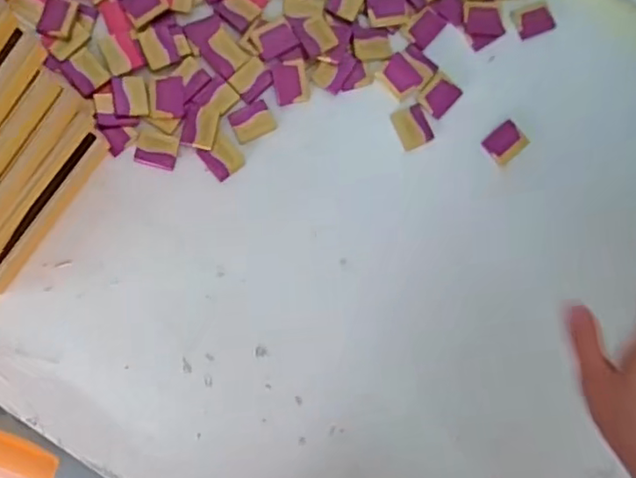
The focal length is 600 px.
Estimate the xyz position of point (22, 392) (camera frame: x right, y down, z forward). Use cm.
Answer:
(-27.6, 14.2, 52.7)

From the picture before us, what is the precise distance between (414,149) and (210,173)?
208mm

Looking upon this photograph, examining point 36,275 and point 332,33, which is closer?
point 36,275

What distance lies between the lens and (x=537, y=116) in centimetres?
65.1

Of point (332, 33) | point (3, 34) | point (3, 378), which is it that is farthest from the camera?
point (332, 33)

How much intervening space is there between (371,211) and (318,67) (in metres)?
0.15

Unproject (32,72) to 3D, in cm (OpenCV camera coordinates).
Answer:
(-17.8, -10.3, 36.3)

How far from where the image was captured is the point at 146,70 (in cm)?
57.7

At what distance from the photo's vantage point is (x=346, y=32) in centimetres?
61.5

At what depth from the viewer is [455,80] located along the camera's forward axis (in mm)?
650

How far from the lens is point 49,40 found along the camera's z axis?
0.56 meters

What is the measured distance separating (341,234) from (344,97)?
5.42 inches

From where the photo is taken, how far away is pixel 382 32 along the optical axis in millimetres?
631

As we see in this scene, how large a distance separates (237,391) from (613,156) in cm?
44.2

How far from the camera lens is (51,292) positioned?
1.785ft

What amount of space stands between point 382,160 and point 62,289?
1.107 ft

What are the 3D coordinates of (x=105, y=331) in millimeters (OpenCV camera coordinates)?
(-203, 88, 549)

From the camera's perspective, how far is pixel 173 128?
578mm

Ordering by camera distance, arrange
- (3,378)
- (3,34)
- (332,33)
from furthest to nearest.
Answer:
1. (332,33)
2. (3,378)
3. (3,34)

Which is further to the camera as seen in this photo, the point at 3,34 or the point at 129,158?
the point at 129,158

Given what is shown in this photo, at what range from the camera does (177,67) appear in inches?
23.08

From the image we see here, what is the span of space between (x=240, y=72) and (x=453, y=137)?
225 mm
